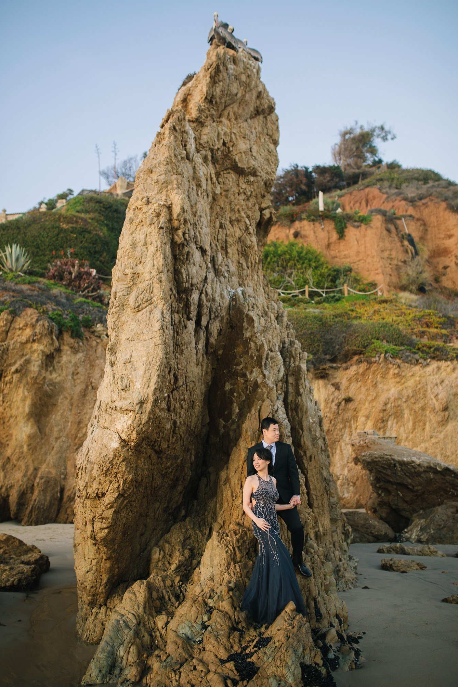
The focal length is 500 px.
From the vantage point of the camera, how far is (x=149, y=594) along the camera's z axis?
15.2 ft

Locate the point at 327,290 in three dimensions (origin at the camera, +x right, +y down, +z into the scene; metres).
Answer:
(5.34, -2.90, 27.09)

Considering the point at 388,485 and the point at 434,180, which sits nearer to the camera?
the point at 388,485

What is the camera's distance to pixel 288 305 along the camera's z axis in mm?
24016

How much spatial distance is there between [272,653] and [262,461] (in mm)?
1514

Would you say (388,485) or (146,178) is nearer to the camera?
(146,178)

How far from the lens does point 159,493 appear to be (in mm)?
5187

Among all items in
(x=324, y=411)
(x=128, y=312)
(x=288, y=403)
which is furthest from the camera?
(x=324, y=411)

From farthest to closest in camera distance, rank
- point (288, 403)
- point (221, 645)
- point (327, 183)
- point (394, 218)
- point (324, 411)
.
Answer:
point (327, 183) > point (394, 218) > point (324, 411) > point (288, 403) > point (221, 645)

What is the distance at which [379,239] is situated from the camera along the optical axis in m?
29.8

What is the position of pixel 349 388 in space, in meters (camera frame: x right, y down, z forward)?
(4.39, 1.63, 18.06)

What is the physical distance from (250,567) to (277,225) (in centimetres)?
2826

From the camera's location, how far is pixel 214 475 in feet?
18.9

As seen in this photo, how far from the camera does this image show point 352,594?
232 inches

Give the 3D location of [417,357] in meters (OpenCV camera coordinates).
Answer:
(6.77, 0.49, 17.90)

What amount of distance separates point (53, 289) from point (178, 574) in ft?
36.9

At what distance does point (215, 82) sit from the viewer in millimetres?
6726

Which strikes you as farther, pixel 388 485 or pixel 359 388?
pixel 359 388

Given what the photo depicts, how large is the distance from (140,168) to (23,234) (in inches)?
798

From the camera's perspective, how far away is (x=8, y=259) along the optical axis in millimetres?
15849

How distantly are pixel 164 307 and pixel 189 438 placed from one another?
149cm

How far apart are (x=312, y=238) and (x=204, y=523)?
26.8 meters

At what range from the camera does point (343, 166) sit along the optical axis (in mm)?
45885
